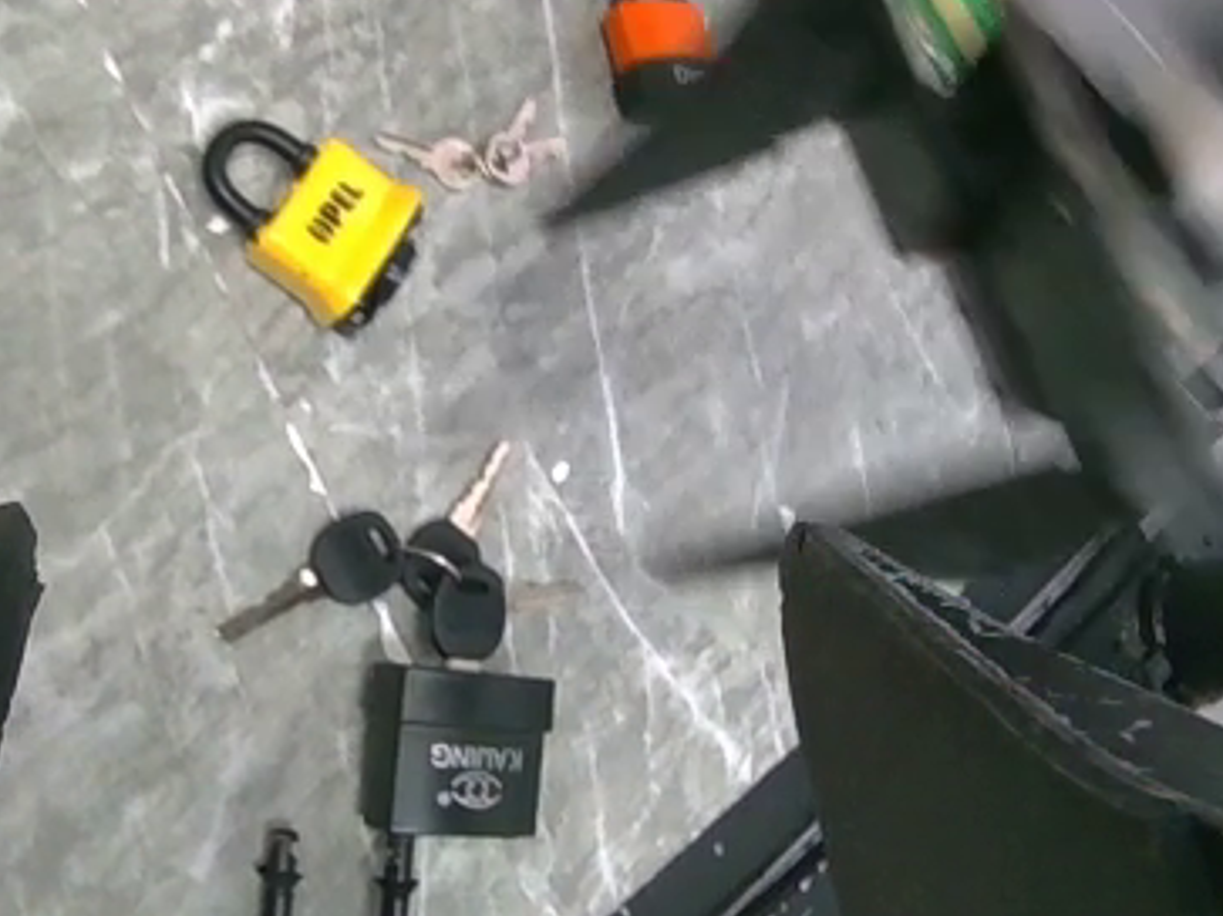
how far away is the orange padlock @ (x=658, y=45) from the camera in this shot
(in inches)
It's about 19 in away.
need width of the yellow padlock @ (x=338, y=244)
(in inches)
Around 2 in across.
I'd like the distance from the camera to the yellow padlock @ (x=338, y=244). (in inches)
The camera is 16 in from the yellow padlock @ (x=338, y=244).
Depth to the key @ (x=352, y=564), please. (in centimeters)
Maybe 40 cm.
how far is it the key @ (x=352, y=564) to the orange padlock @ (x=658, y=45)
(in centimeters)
Approximately 23 cm.
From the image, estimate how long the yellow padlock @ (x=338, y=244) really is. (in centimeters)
My estimate is 7 cm.
